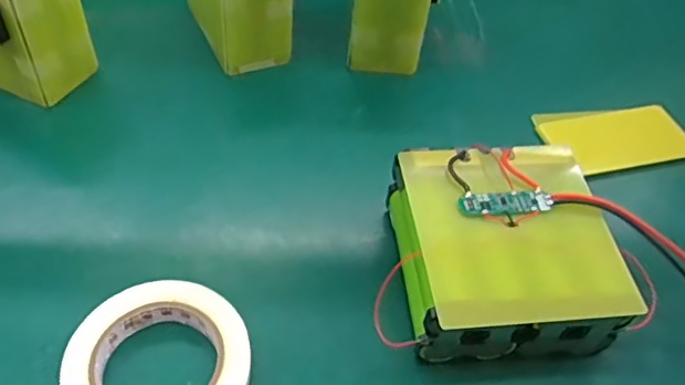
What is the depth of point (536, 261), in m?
0.408
